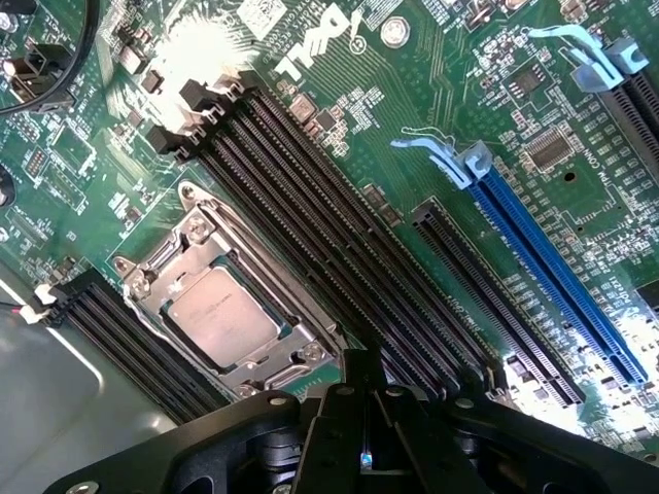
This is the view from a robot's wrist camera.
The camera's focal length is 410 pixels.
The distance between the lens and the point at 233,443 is 4 inches.
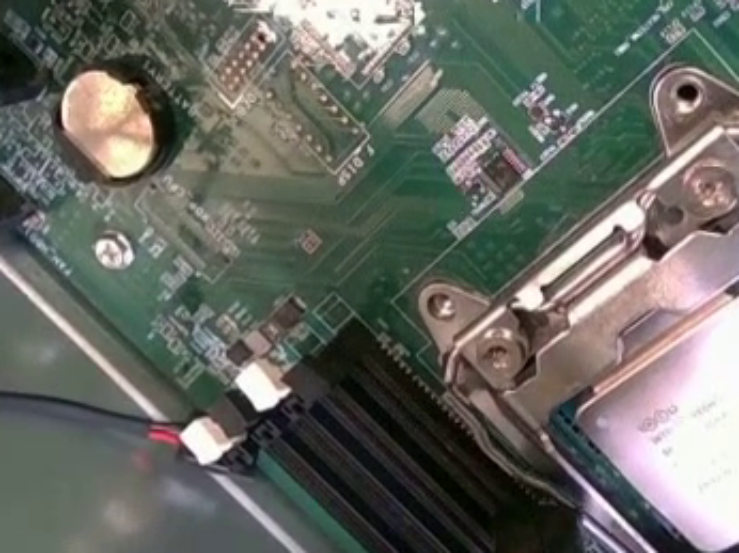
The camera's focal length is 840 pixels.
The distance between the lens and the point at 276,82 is 6 inches.
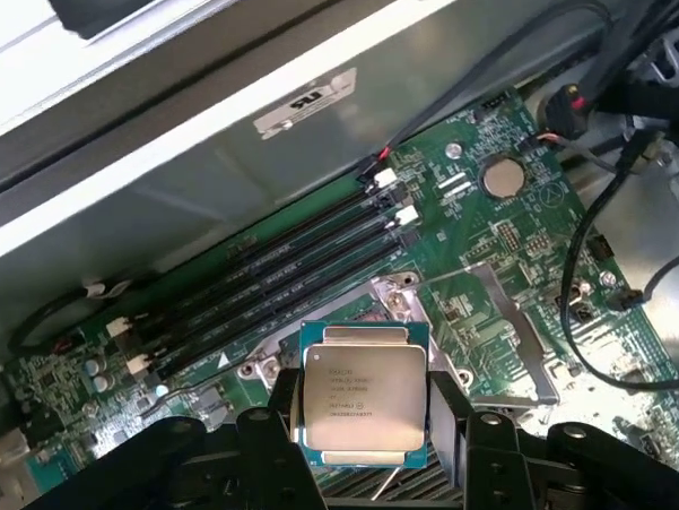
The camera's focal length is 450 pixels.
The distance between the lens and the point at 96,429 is 9 inches.
